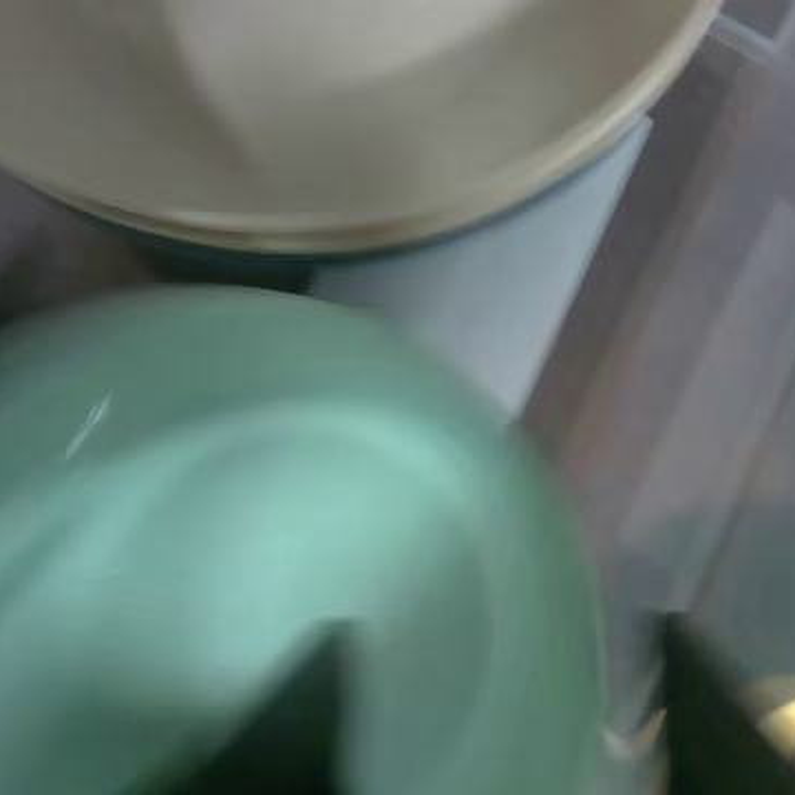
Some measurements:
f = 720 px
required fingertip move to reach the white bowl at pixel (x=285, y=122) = left: 5 centimetres, up: 6 centimetres and forward: 13 centimetres
